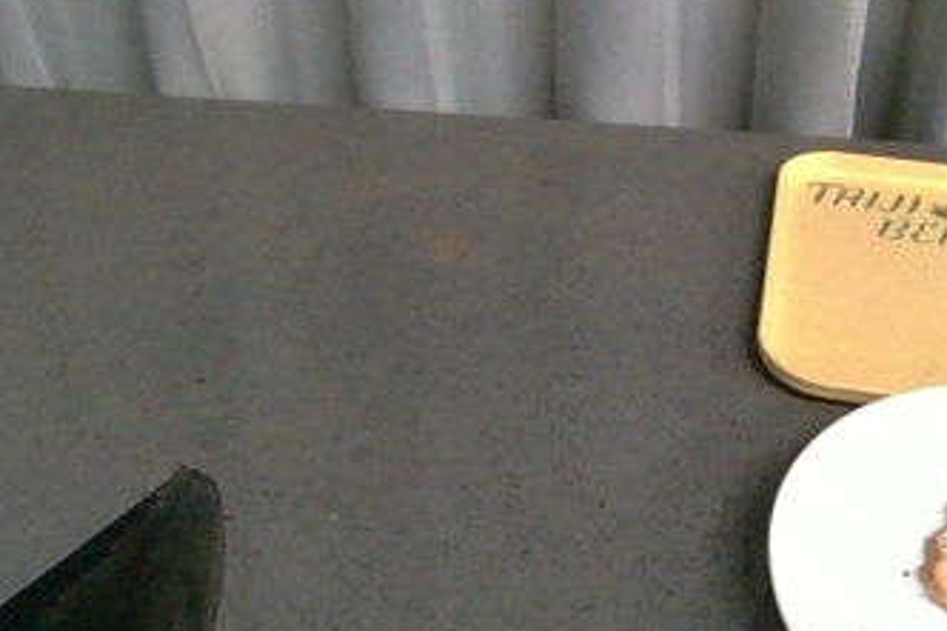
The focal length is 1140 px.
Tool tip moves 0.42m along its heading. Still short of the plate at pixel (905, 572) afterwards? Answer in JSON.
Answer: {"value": false}
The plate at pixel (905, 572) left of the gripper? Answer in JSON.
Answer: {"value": false}
